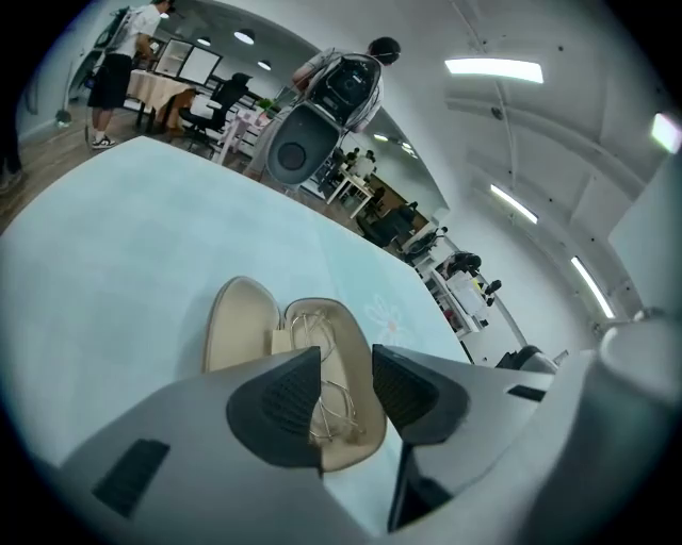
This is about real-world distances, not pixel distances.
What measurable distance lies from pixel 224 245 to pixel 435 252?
507.6 cm

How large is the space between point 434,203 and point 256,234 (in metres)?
5.657

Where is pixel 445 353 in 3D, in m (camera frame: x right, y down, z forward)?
(0.328, 0.274, 0.434)

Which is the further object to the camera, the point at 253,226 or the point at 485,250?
the point at 485,250

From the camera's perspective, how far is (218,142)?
3.856 feet

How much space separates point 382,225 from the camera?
2.233m

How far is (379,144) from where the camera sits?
5301 mm

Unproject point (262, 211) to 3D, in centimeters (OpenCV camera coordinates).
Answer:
(-16.5, -11.8, 29.2)

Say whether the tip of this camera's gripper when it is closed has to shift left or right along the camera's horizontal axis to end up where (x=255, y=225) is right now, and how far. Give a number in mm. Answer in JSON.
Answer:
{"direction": "left", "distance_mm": 164}

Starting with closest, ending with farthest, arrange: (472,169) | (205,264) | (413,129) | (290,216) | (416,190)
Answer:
(205,264) < (290,216) < (413,129) < (472,169) < (416,190)

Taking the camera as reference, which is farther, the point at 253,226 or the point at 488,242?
the point at 488,242

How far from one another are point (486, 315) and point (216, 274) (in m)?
4.591

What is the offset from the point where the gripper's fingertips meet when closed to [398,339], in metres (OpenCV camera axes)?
(0.106, 0.095, 0.208)

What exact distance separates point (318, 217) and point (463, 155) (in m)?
4.872

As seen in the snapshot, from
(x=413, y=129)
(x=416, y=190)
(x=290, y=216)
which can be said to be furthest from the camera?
(x=416, y=190)

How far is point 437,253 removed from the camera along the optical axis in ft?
14.248

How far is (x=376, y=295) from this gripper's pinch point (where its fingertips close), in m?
0.276

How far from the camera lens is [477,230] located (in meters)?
3.646

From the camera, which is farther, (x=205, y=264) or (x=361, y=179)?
(x=361, y=179)

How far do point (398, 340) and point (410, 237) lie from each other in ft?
18.096

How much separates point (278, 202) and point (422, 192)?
18.812 feet

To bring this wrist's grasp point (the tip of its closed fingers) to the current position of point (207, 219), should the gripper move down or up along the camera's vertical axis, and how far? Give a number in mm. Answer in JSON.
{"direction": "up", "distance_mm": 128}

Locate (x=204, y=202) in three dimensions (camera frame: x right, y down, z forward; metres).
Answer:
(-0.230, -0.110, 0.202)

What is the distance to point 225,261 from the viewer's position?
17.8 centimetres

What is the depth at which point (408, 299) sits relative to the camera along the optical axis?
0.506m

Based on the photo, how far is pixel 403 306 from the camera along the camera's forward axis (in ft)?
1.454

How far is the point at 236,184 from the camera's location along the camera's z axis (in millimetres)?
285
